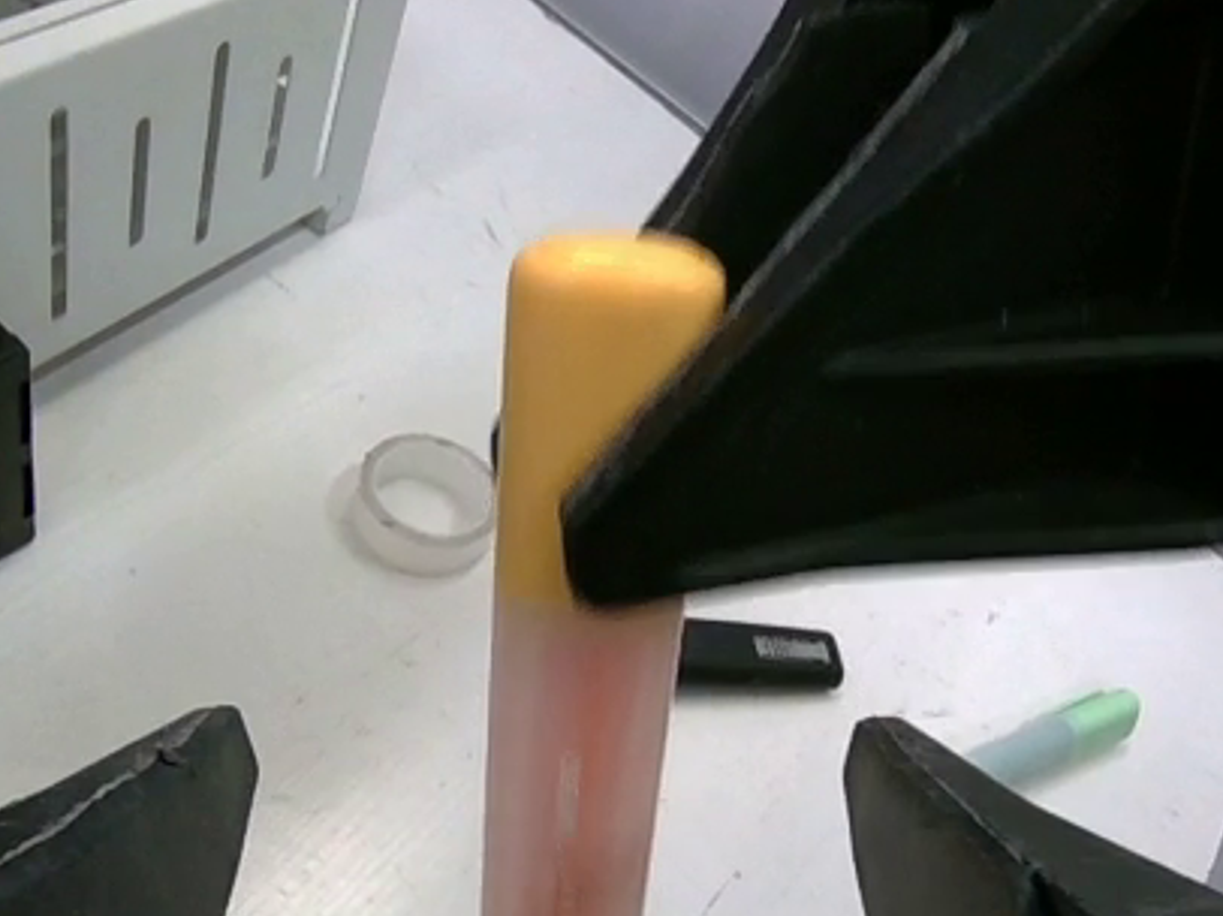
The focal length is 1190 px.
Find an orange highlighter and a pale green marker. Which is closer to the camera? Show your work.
Orange highlighter: at (613, 311), depth ≈ 12.4 cm
Pale green marker: at (1073, 733), depth ≈ 46.7 cm
Comparison: 12.4 < 46.7
Closer to the camera: orange highlighter
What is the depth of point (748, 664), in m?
0.430
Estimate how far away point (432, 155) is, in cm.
53.9
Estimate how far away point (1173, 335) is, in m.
0.122
